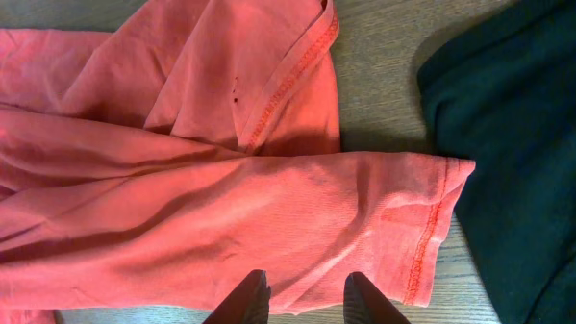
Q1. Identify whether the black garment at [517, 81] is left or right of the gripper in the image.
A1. Right, judging by the image.

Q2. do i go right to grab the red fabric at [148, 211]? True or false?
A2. false

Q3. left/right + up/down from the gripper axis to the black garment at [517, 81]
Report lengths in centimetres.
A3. It's 11.0 centimetres to the right and 4.7 centimetres up.

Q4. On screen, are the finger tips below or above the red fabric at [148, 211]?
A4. In the photo, the finger tips are below the red fabric at [148, 211].

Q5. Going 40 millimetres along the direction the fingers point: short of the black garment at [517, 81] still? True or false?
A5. true

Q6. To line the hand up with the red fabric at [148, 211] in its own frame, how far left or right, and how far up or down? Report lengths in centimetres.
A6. The alignment correction needed for the red fabric at [148, 211] in gripper coordinates is 11.9 centimetres to the left and 5.3 centimetres down.

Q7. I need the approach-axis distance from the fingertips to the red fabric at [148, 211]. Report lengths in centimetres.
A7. Approximately 12.9 centimetres.

